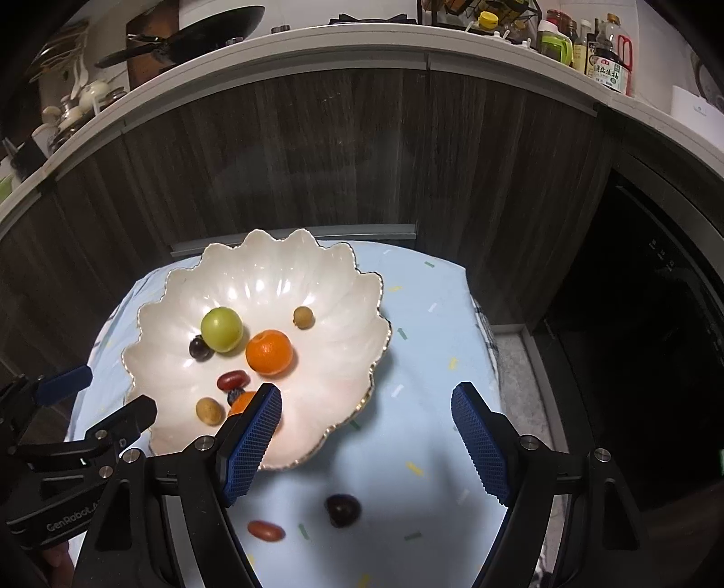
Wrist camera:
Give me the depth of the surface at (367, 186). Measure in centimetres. 47.9 cm.
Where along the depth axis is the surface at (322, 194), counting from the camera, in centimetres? 48.9 cm.
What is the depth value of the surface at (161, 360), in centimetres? 25.3 cm.
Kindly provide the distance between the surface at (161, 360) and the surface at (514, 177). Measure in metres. 0.639 m.
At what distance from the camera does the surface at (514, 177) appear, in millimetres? 442 mm.
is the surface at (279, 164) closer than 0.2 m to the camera No.
